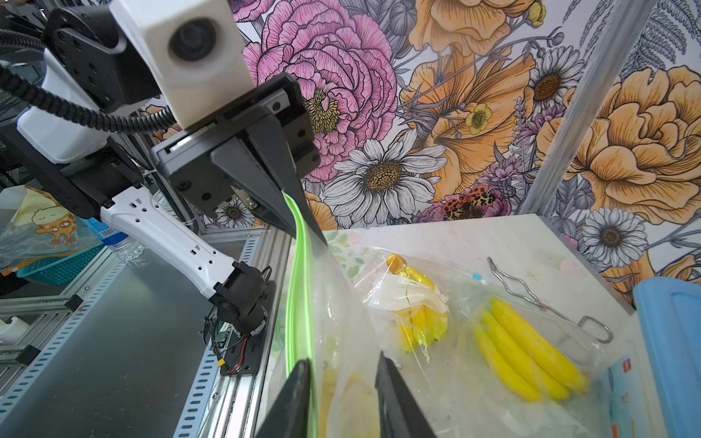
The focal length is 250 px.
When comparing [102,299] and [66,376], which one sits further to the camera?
[102,299]

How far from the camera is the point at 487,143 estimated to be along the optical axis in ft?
1.98

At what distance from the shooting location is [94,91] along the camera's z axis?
0.699 feet

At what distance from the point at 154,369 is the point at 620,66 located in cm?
105.5

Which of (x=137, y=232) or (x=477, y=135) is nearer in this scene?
(x=137, y=232)

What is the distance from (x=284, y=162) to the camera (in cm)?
15.3

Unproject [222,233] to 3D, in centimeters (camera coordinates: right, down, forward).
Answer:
(-36.1, 1.1, 72.4)

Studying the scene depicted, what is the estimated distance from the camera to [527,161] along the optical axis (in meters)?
0.63

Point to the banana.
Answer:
[352, 398]

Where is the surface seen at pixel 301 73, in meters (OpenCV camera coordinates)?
(-0.090, -0.301, 0.508)

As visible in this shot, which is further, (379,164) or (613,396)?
(379,164)

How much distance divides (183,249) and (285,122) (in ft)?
1.02

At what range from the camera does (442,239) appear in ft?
2.10

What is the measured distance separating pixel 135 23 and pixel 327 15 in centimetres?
48.0

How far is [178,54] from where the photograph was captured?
95mm

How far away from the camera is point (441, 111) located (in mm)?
554

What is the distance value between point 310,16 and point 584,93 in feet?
1.93

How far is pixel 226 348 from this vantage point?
1.556ft
